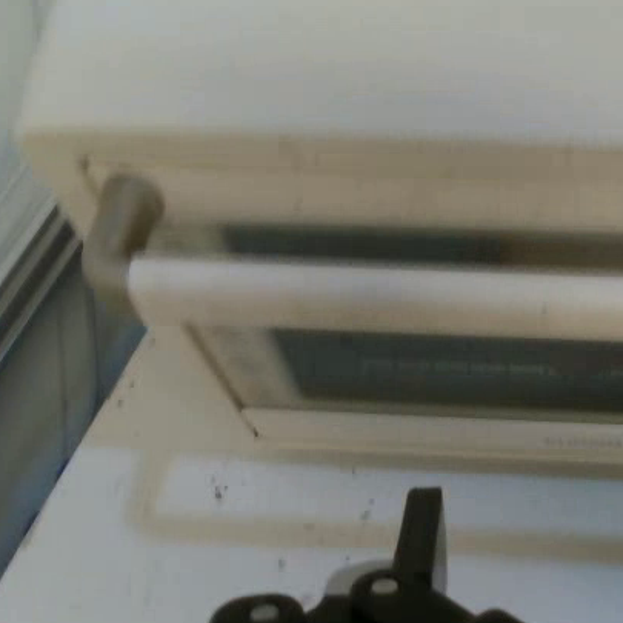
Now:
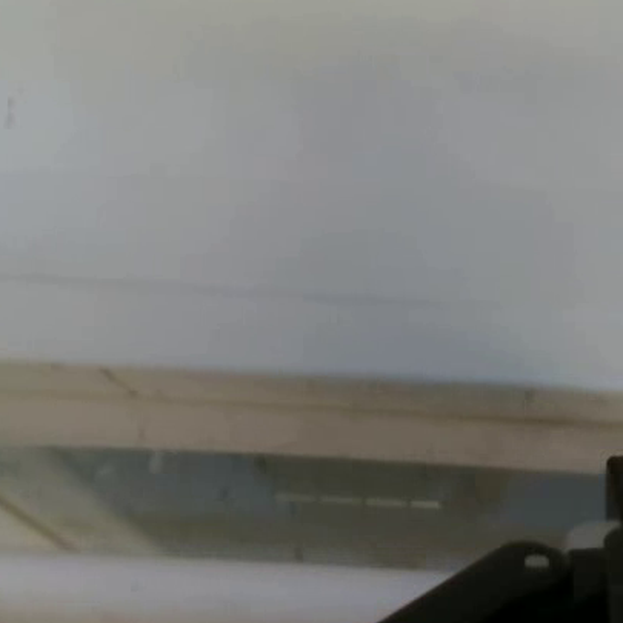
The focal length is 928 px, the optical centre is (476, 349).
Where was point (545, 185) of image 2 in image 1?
[579, 18]
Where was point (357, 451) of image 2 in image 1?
[447, 217]
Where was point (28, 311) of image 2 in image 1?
[229, 105]
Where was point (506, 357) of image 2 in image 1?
[554, 126]
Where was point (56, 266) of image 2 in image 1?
[244, 77]
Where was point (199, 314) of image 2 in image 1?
[343, 104]
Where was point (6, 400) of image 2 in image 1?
[210, 175]
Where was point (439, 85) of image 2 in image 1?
out of view
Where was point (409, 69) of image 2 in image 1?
out of view
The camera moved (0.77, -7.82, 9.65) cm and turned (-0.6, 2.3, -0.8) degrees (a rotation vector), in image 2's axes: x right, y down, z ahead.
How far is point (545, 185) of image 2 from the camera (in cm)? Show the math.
In image 1: (579, 18)
Lens distortion: small
Without the rotation = (579, 18) rotated by (0.6, -2.3, 0.8) degrees = (546, 9)
Shift in y = 9 - 185 = -176 px
Pixels from centre = 9 - 349 = -340 px
Depth = (focal length × move down - pixels from centre × move ahead) / shift = (928 × (-7.82) - (-340) × 9.65) / (-176) = (-7256.96 - (-3281)) / (-176) = -3975.96 / (-176) = 22.6 cm
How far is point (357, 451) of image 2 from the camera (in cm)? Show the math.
In image 1: (447, 217)
Lens distortion: small
Without the rotation = (447, 217) rotated by (0.6, -2.3, 0.8) degrees = (411, 206)
Shift in y = 206 - 451 = -245 px
Pixels from centre = 206 - 349 = -143 px
Depth = (focal length × move down - pixels from centre × move ahead) / shift = (928 × (-7.82) - (-143) × 9.65) / (-245) = (-7256.96 - (-1379.95)) / (-245) = -5877.01 / (-245) = 24.0 cm
